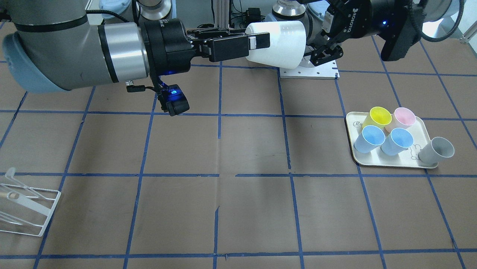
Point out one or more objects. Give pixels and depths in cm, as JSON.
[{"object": "pink cup", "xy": [403, 117], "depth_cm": 94.3}, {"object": "white wire cup rack", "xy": [25, 210], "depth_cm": 75.9}, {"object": "blue cup near tray corner", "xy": [370, 136], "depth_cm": 90.6}, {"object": "cream plastic tray", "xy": [410, 158], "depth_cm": 91.1}, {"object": "yellow cup", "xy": [378, 116], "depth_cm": 94.2}, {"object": "grey cup", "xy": [439, 148], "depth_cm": 88.3}]
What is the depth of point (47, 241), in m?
0.73
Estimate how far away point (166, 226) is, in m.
0.77
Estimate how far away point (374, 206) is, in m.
0.82
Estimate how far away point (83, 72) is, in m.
0.32
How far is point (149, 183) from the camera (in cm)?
82.9
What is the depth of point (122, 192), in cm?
80.7
